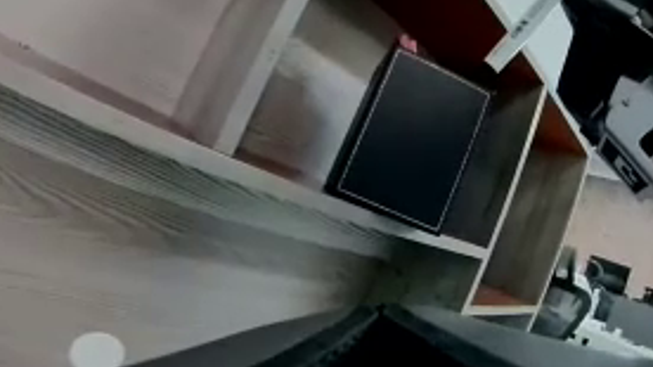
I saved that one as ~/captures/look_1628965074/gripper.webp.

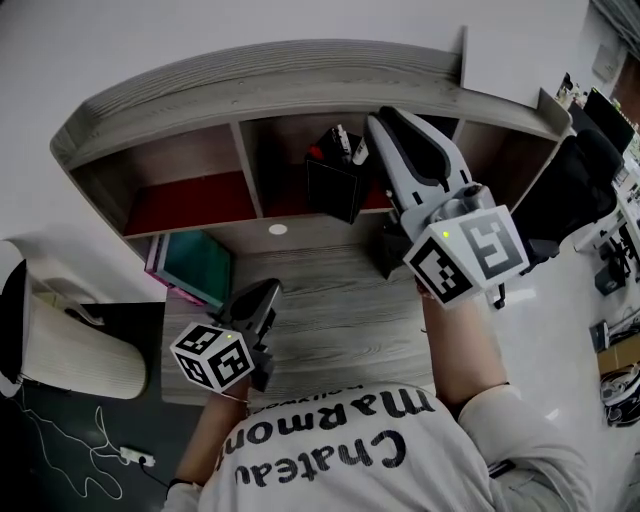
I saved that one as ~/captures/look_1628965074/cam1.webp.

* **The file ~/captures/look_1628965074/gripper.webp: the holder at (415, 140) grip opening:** 9.0 centimetres
